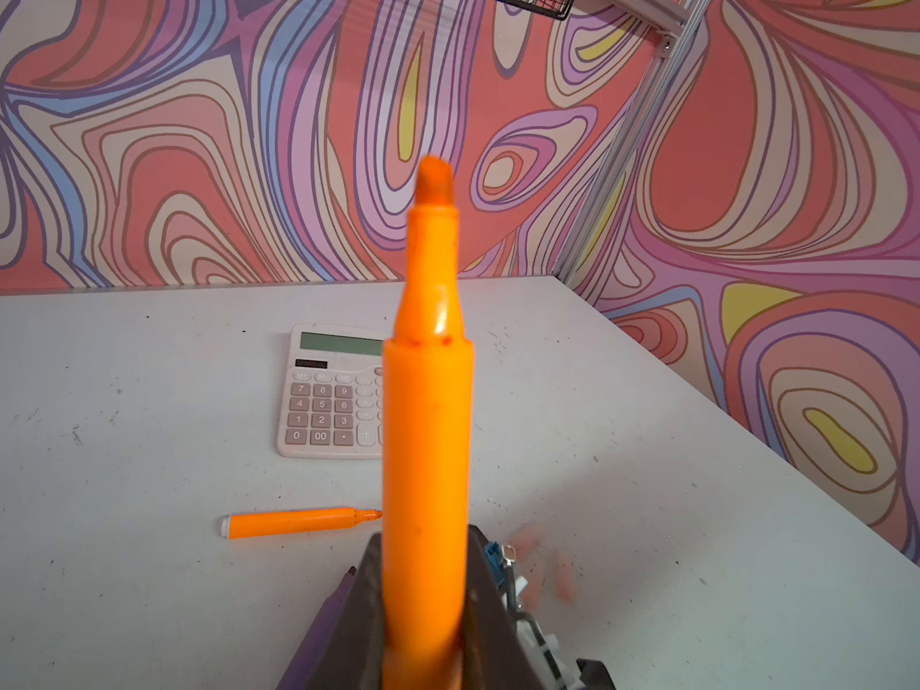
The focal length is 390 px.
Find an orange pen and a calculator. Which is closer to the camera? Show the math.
Orange pen: at (427, 353), depth ≈ 6.3 cm
Calculator: at (331, 401), depth ≈ 39.0 cm
Compare the depths: 6.3 < 39.0
Closer: orange pen
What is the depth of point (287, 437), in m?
0.350
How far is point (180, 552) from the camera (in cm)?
27.4
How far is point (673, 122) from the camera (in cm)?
69.1
